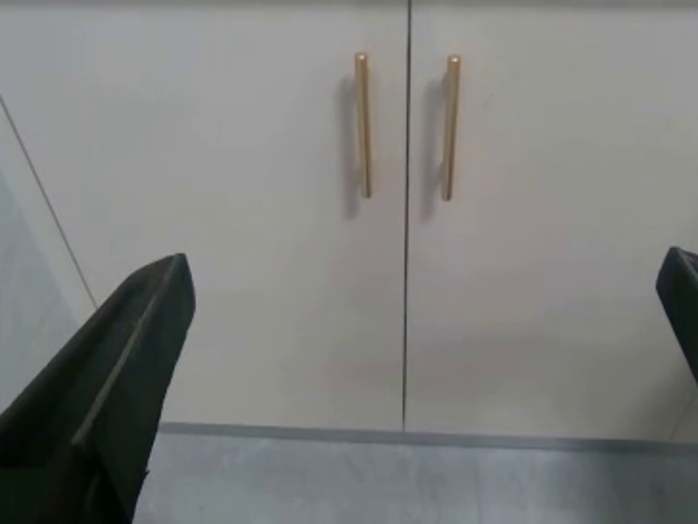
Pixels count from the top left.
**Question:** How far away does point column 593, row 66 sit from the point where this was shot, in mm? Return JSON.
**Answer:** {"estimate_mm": 566}

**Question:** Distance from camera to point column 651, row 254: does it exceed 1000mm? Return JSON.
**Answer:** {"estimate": false}

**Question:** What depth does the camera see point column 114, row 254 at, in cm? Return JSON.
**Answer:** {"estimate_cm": 76}

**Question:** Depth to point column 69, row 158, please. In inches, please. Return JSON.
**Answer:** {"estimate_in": 27}

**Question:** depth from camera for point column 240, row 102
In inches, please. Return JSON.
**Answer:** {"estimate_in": 24}

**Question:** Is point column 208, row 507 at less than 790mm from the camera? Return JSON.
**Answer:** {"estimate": false}

